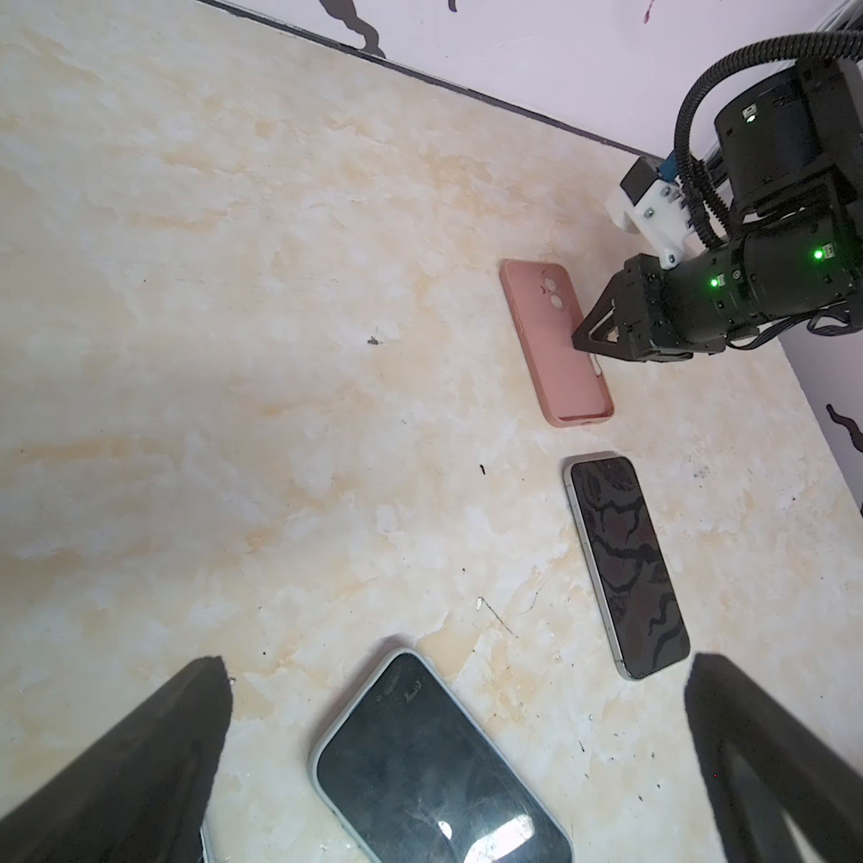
- How far must I push the gripper forward so the fingertips line up with the bare dark phone seen at <637, 597>?
- 7.8 inches.
- How far is the fingertip position from the pink phone case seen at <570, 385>?
- About 13.7 inches from the pink phone case.
- Does the end effector need a leftward or rightward shift to align with the bare dark phone seen at <637, 597>?
- Right.
